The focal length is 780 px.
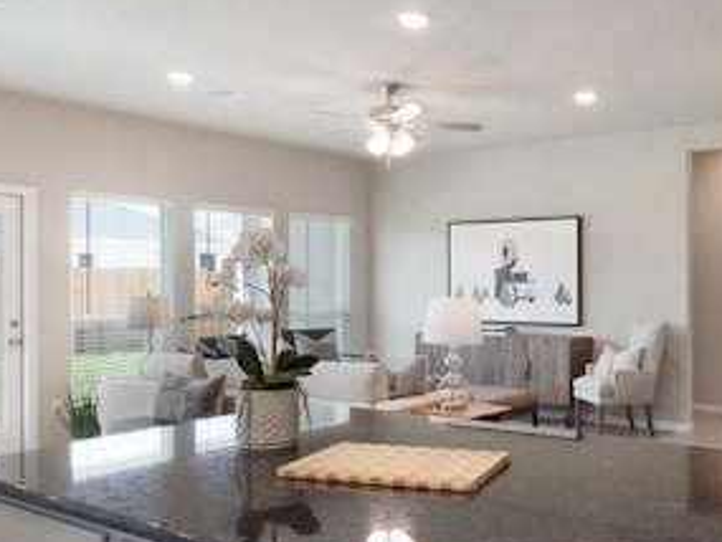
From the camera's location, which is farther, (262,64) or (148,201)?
(148,201)

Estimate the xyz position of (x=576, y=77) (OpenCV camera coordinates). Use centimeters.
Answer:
(148, -131, 526)

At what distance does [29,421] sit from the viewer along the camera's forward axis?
6385 millimetres

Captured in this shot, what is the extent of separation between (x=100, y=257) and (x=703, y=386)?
5857 mm

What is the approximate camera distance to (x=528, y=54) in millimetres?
4798

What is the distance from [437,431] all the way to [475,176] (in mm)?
6359

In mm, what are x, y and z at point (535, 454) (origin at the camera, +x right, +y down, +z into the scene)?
(434, 457, 1860)

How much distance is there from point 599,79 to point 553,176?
7.97 feet

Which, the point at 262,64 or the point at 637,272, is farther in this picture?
the point at 637,272

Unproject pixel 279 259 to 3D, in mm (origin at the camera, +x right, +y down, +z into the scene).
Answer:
(-194, -22, 2102)

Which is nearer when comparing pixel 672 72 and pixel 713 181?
pixel 672 72

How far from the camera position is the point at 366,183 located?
9.17m

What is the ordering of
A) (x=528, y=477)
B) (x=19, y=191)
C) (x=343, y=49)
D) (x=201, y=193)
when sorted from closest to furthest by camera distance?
(x=528, y=477) < (x=343, y=49) < (x=19, y=191) < (x=201, y=193)

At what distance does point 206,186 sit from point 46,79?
185 cm

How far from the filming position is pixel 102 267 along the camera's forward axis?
6980 mm

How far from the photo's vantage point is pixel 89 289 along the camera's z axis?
6.88 meters

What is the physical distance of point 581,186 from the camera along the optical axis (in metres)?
7.46

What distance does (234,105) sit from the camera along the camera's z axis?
653cm

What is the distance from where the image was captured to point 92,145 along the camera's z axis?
686 centimetres

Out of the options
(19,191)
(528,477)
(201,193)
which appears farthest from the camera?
(201,193)

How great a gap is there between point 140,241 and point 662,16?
192 inches

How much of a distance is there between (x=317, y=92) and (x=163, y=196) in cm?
202

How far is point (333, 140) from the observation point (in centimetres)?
794
